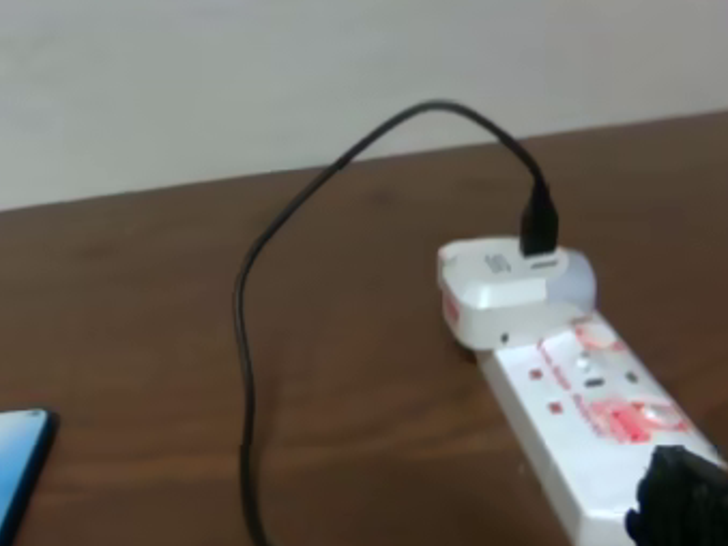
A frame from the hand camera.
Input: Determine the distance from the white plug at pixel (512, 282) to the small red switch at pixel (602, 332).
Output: About 53 millimetres, straight-line.
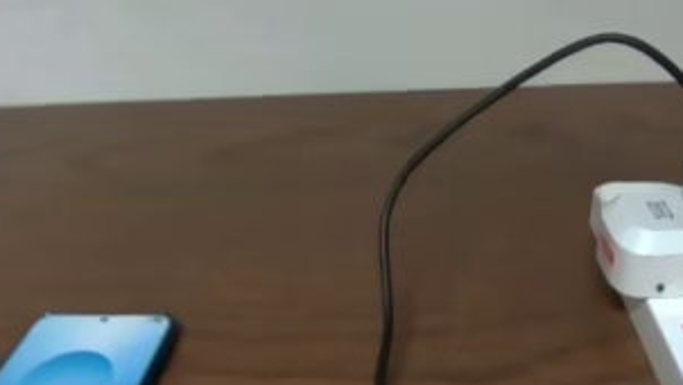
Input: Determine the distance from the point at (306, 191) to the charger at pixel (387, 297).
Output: About 129 millimetres, straight-line.
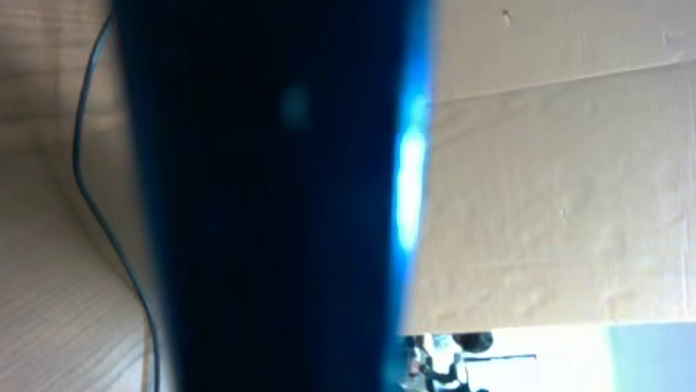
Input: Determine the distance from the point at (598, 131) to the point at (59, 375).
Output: About 789 millimetres, straight-line.
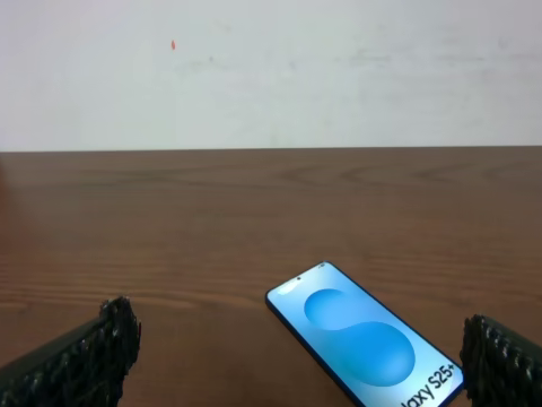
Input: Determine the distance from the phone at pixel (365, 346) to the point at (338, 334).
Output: About 23 millimetres, straight-line.
